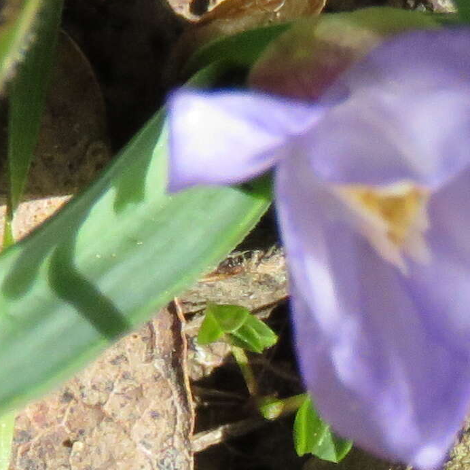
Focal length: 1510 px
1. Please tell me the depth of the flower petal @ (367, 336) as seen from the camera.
roughly 0.073 m
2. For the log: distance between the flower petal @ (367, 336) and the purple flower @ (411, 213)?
roughly 0.007 m
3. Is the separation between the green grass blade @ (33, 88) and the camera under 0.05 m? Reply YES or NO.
NO
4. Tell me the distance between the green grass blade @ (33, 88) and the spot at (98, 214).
roughly 0.017 m
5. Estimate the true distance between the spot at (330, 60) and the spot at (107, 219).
roughly 0.015 m
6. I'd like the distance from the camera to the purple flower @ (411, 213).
roughly 0.076 m
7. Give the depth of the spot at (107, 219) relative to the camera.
roughly 0.080 m
